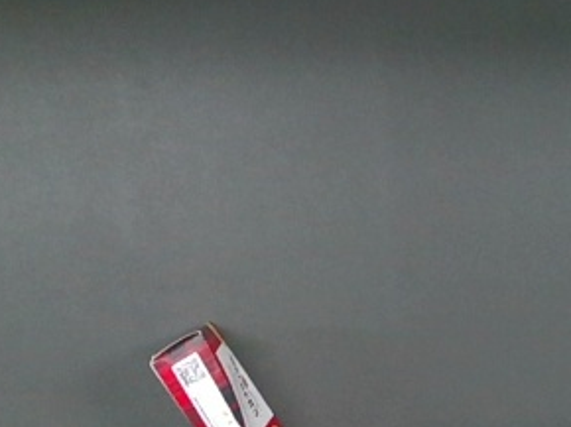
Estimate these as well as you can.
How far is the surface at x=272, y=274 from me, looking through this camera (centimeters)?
about 61.1 cm
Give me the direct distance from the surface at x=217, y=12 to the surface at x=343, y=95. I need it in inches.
about 4.7 in
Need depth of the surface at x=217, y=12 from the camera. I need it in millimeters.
about 626 mm
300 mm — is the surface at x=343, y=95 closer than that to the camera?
no
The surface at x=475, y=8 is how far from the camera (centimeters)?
about 62.7 cm
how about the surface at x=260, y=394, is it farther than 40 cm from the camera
yes
